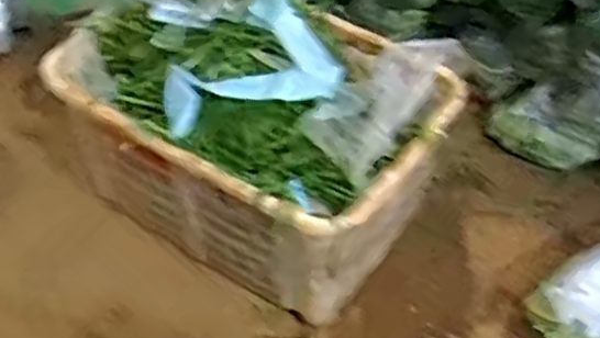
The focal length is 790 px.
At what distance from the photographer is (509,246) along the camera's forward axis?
1697mm

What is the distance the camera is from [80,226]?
66.04 inches

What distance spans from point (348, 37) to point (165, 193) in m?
0.48

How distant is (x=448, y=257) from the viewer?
1734 mm

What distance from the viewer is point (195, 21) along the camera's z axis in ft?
5.44

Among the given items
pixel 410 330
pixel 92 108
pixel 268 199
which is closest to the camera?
pixel 268 199

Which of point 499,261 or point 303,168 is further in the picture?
point 499,261

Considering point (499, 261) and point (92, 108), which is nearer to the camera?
point (92, 108)

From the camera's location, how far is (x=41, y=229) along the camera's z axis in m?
1.67

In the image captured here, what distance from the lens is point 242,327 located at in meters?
1.60

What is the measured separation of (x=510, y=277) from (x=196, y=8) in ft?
2.89

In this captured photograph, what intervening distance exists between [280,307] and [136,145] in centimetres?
45.1

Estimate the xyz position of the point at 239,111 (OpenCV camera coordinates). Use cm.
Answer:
(-11.5, -10.9, 148.8)

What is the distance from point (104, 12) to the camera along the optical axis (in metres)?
1.63

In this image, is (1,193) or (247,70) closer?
(247,70)

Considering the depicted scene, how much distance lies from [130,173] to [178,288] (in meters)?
0.26

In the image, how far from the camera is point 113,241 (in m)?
1.67

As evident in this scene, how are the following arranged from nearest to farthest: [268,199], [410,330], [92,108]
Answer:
[268,199], [92,108], [410,330]

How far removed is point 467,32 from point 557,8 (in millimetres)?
336

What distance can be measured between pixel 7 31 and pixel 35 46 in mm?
80

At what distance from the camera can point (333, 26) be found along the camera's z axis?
63.52 inches

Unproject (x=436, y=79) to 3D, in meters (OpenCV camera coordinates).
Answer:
(0.265, -0.174, 1.507)

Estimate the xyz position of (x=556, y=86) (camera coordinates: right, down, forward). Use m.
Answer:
(0.621, -0.201, 1.866)
